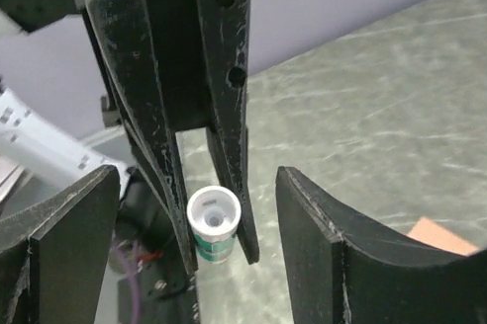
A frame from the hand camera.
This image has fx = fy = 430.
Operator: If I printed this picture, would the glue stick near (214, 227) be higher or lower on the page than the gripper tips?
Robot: Lower
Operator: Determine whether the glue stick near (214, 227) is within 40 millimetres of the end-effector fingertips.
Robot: Yes
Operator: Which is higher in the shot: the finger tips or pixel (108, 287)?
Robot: The finger tips
